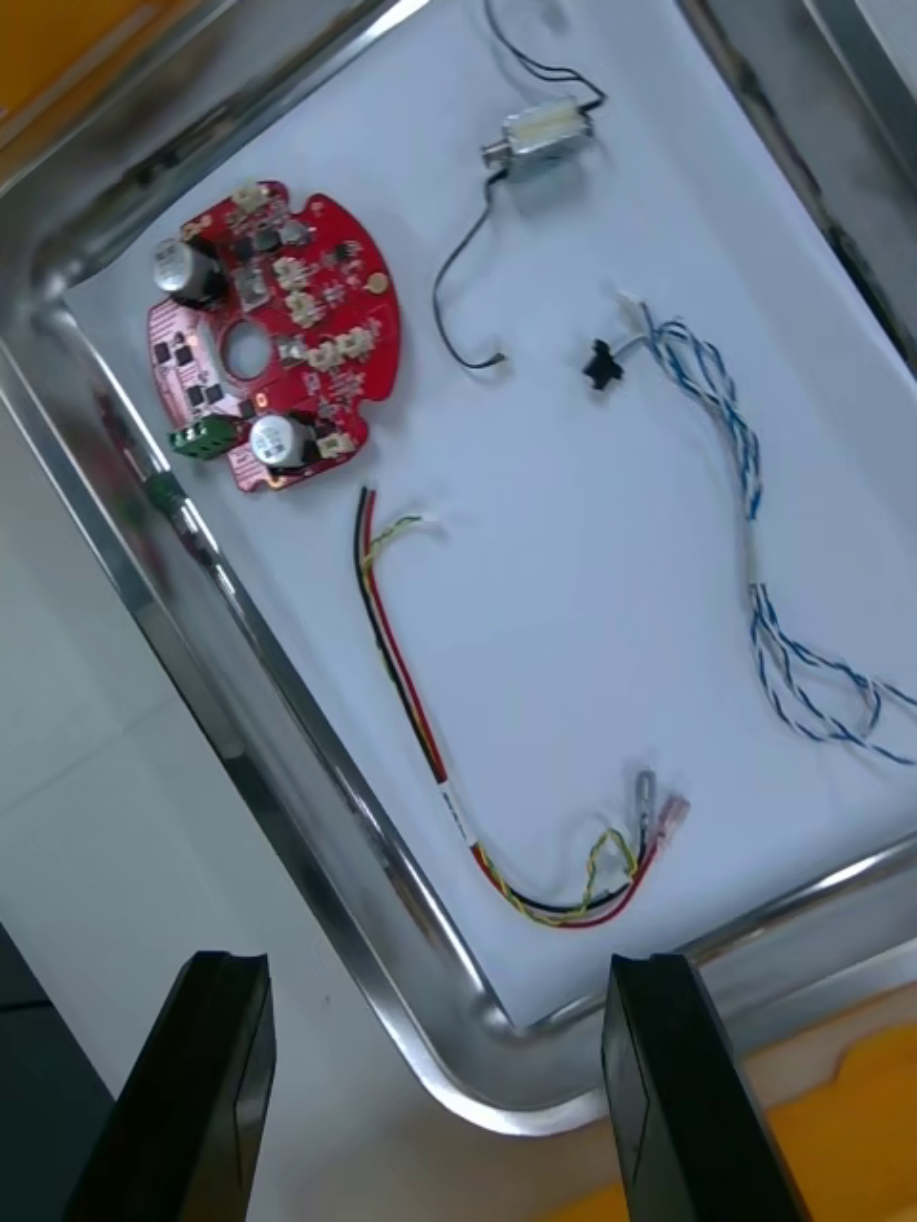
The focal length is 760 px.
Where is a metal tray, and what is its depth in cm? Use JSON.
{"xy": [209, 86], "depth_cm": 22.7}
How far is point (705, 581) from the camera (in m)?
0.23
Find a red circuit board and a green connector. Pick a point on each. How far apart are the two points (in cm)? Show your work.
Red circuit board: pixel (329, 312), depth: about 23.0 cm
Green connector: pixel (209, 434), depth: about 24.2 cm
Offset in the image plane: about 5.3 cm
Depth offset = 24.2 - 23.0 = 1.2 cm
Straight-line distance = sqrt(offset in the image plane^2 + depth offset^2) = sqrt(5.3^2 + 1.2^2) = 5.4 cm
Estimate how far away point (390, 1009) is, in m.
0.23
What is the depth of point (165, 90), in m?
0.22
